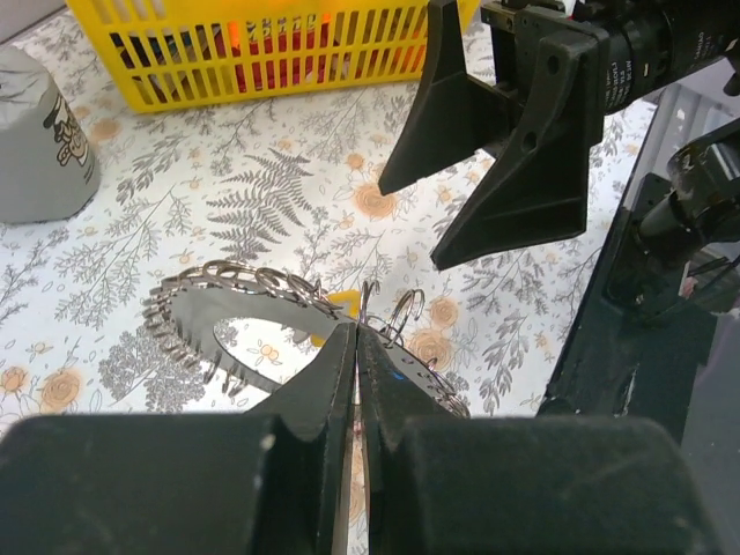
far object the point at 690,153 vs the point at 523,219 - the point at 690,153
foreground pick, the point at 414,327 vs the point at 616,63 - the point at 616,63
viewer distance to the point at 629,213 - 0.518m
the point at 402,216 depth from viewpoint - 0.478m
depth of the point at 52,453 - 0.032m
